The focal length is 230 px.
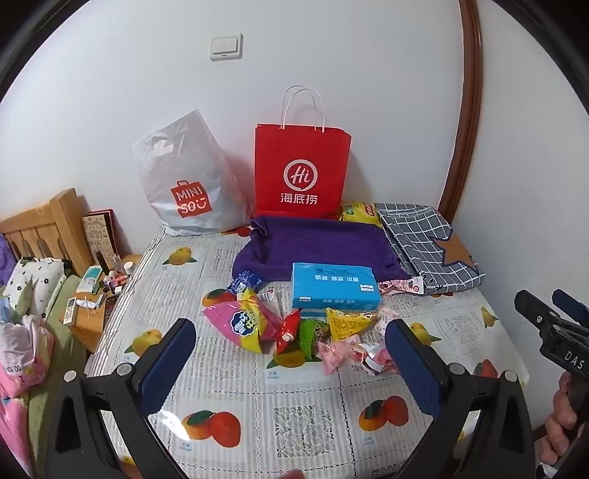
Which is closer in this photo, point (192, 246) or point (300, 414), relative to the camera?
point (300, 414)

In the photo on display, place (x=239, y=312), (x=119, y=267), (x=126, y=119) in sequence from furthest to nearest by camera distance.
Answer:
(x=119, y=267) → (x=126, y=119) → (x=239, y=312)

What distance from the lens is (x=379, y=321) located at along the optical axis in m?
0.369

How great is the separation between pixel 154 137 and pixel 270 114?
1.057ft

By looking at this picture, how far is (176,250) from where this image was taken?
51.4 centimetres

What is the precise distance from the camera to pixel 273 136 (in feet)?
1.549

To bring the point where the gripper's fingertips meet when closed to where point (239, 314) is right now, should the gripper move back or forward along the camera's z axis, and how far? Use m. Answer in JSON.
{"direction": "forward", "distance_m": 0.188}

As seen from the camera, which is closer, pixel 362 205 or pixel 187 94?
pixel 187 94

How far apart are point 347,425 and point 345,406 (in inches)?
1.16

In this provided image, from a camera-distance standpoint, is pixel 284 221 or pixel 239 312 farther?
pixel 284 221

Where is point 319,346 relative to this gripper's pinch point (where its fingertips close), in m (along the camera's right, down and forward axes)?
(0.044, 0.100, 0.187)

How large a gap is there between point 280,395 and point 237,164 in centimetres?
59.7

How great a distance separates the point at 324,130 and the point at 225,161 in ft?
0.863

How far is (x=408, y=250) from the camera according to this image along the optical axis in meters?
0.500

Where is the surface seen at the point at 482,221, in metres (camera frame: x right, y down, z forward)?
(0.646, -0.116, 0.554)

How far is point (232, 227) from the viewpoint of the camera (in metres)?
0.594

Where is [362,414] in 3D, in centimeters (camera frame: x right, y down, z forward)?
(10.1, 22.5, 25.3)

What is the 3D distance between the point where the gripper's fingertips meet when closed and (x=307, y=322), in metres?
0.205

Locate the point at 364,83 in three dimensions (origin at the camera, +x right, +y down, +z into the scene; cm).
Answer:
(21.3, -49.6, 48.7)

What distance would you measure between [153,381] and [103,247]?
905mm

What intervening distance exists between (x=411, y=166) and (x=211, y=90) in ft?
2.204

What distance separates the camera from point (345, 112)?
1.784 ft

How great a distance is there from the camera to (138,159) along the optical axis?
1.414 feet

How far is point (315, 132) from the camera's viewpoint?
46.7cm

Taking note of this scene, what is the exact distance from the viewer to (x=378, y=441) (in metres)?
0.217

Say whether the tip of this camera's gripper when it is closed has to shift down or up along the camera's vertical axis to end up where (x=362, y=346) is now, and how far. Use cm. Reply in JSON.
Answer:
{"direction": "down", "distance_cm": 9.0}

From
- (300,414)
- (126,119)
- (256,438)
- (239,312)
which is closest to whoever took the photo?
(256,438)
